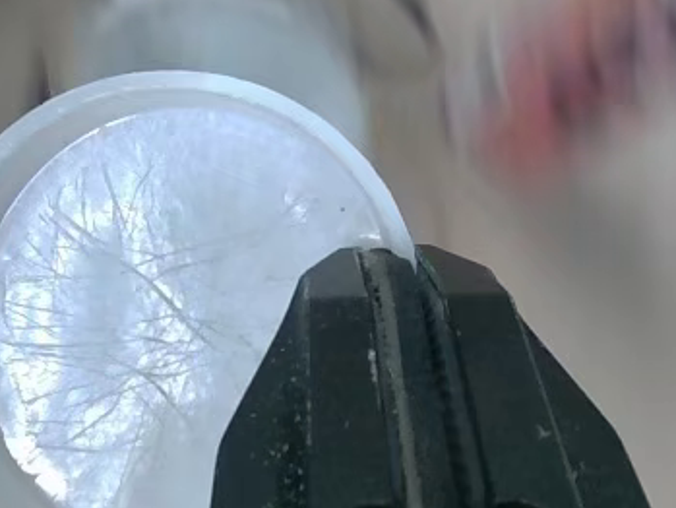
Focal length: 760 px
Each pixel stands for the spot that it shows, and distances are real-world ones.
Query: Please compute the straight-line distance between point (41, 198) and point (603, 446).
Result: around 8.4 centimeters
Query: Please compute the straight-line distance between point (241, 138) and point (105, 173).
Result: around 2.1 centimeters
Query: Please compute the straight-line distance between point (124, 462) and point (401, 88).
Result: around 28.3 centimeters
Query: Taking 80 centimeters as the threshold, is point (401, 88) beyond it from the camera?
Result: no
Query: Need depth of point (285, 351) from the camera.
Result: around 7.3 centimeters
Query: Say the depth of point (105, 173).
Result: around 11.1 centimeters
